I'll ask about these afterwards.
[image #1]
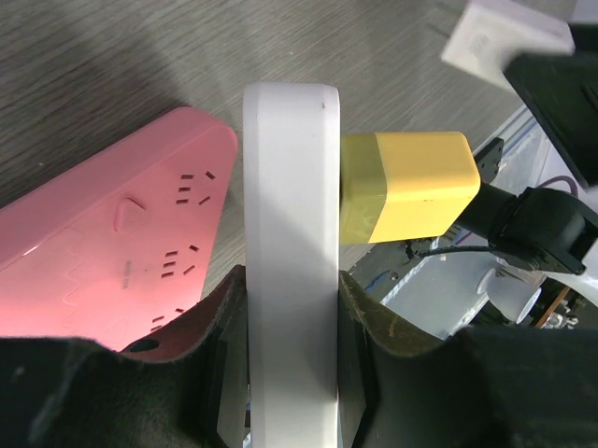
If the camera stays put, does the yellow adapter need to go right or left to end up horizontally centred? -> Left.
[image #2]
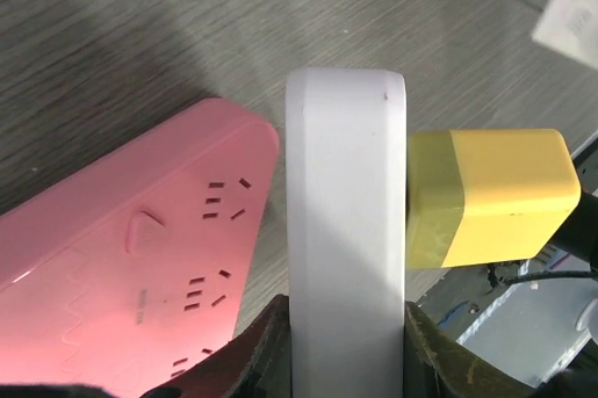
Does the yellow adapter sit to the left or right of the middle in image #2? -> Right.
